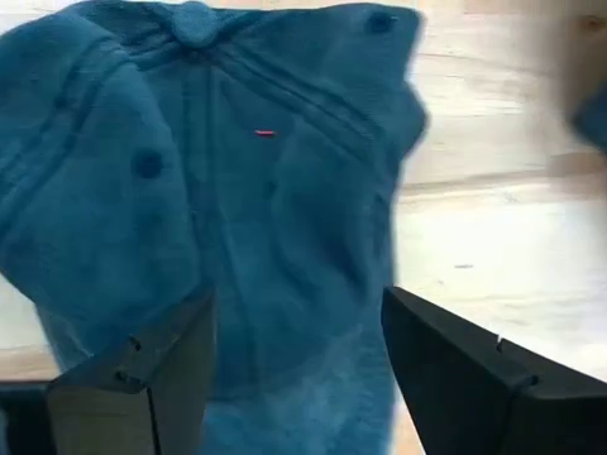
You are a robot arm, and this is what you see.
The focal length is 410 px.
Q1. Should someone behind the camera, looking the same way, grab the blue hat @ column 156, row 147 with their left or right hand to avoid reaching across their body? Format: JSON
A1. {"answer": "left"}

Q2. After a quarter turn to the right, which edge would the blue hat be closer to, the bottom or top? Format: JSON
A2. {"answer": "top"}

